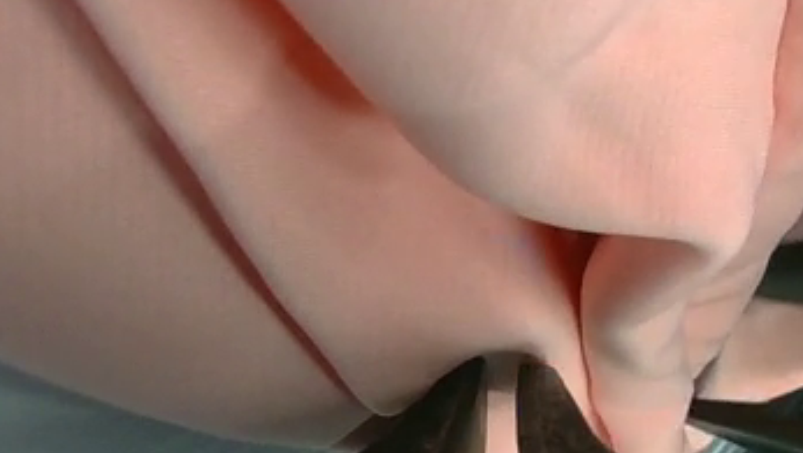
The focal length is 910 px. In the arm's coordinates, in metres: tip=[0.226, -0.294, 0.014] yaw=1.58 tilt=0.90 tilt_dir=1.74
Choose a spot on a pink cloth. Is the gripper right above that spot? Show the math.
Pink cloth: pixel (261, 63)
Spot straight below the gripper: (489, 374)
Offset right in the image ≈ -0.022 m
Offset up in the image ≈ 0.064 m
Image right, in the arm's axes = (cos(yaw), sin(yaw)) = (cos(1.58), sin(1.58)) = (-0.009, 1.000)
Image up, in the arm's axes = (-sin(yaw), cos(yaw)) = (-1.000, -0.009)
Move = offset right * image right + offset up * image up = -0.022 * (-0.009, 1.000) + 0.064 * (-1.000, -0.009) = (-0.064, -0.023) m
Goal = tip + move = (0.226, -0.294) + (-0.064, -0.023) = (0.162, -0.317) m
Distance to move = sqrt((-0.064)^2 + (-0.023)^2) = 0.068 m
Lined up (within 0.02 m)? 0.068 >= 0.02, so no
